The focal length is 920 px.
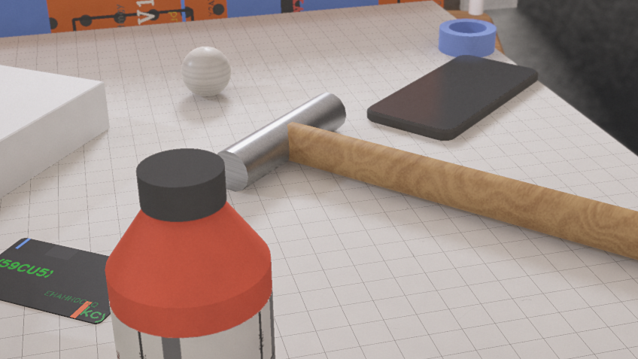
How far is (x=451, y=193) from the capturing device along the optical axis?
0.522 m

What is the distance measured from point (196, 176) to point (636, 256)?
26.7 cm

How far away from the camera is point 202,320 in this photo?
12.10 inches

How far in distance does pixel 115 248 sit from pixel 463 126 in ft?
1.146

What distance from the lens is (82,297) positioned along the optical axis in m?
0.458

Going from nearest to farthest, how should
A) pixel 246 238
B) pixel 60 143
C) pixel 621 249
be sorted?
pixel 246 238 < pixel 621 249 < pixel 60 143

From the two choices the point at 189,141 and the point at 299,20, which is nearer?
the point at 189,141

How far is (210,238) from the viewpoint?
0.309 m

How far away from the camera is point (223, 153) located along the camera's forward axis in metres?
0.550

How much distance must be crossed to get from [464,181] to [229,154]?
139 mm

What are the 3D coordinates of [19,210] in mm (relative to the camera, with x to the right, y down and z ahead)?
(-176, 18, 541)

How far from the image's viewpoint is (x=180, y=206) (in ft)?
0.993

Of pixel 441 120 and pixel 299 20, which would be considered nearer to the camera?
pixel 441 120

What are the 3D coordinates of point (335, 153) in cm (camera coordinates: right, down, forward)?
(1.0, -1.6, 56.0)

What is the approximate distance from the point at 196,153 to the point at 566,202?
9.62 inches

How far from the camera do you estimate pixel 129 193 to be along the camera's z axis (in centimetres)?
55.7

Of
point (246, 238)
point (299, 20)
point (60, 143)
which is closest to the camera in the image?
point (246, 238)

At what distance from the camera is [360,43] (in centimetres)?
80.2

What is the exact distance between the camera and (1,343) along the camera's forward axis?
427 mm

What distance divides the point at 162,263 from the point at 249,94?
15.89 inches

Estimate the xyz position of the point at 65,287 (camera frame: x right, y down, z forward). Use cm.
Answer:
(-12.8, 5.5, 46.6)

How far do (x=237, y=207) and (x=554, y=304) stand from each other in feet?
0.630

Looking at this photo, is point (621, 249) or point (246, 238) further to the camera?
point (621, 249)
